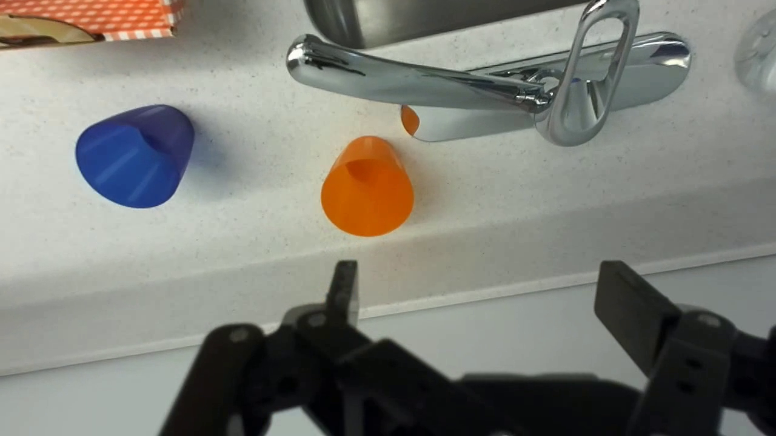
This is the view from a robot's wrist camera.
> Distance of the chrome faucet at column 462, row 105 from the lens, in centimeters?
Around 31.3 centimeters.
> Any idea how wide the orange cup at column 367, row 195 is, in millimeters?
About 79 millimeters, judging by the image.
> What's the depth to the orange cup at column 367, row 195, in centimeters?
That's 42.4 centimeters.
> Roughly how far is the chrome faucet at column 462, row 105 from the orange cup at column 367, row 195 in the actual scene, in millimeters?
Approximately 145 millimeters.
